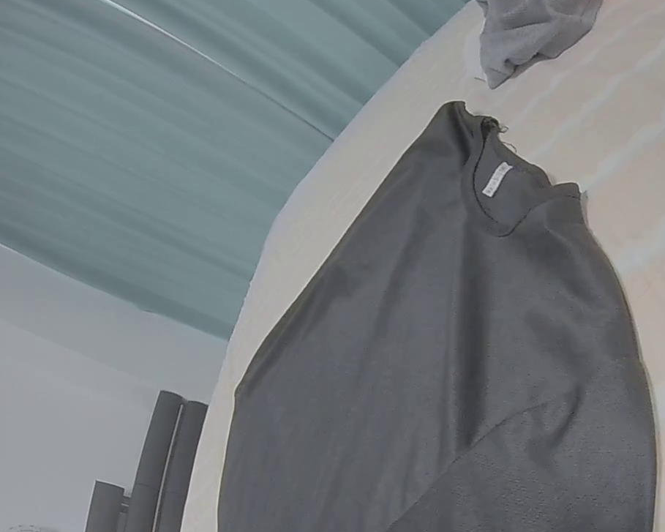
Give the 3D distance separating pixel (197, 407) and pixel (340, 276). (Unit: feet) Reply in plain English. Roughly 7.4 feet in a straight line.
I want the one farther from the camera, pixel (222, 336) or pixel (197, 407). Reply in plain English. pixel (222, 336)
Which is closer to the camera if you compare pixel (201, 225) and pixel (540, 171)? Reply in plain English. Pixel (540, 171) is closest.
